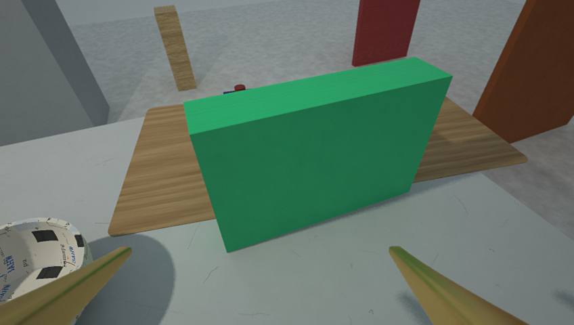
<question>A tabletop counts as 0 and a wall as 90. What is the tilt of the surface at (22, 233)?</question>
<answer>83 deg</answer>
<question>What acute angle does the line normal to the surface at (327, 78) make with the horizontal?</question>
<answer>90 deg</answer>
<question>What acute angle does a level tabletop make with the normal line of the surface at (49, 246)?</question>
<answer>26 deg</answer>
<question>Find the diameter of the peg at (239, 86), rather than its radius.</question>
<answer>1.6cm</answer>
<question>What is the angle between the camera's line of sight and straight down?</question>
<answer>49 deg</answer>
